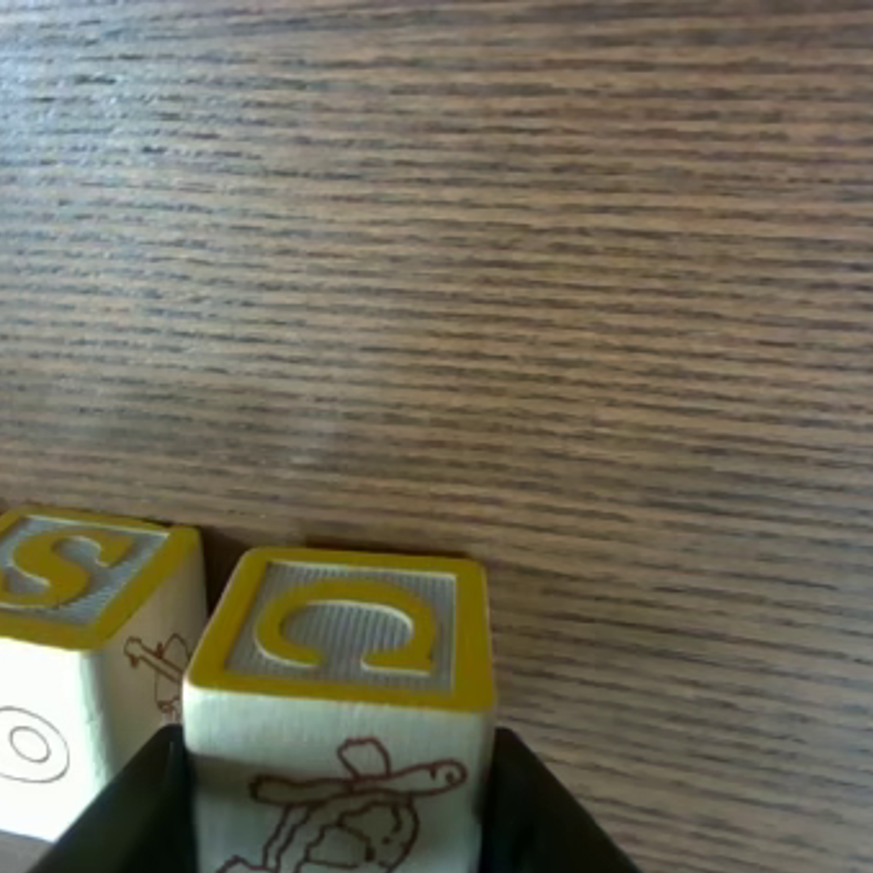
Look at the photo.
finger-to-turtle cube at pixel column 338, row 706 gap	2.2 cm.
